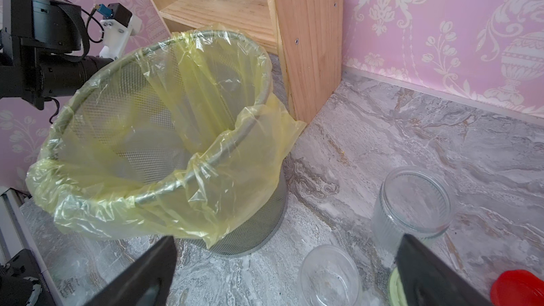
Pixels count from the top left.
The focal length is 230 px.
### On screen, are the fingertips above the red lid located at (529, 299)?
yes

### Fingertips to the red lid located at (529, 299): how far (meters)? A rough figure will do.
0.40 meters

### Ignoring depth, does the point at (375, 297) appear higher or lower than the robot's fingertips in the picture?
lower

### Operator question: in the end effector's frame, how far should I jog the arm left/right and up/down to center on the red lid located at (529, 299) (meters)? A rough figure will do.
right 0.31 meters; down 0.23 meters

